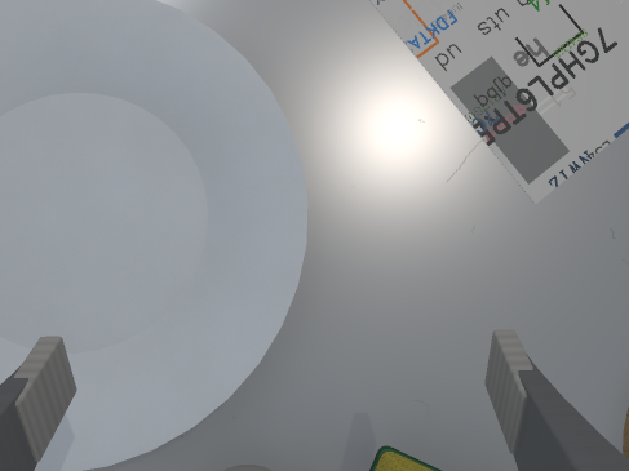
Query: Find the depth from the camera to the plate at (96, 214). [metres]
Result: About 0.21m.
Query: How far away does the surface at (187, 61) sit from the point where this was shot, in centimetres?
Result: About 21cm.
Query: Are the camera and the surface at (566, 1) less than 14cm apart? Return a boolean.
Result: False
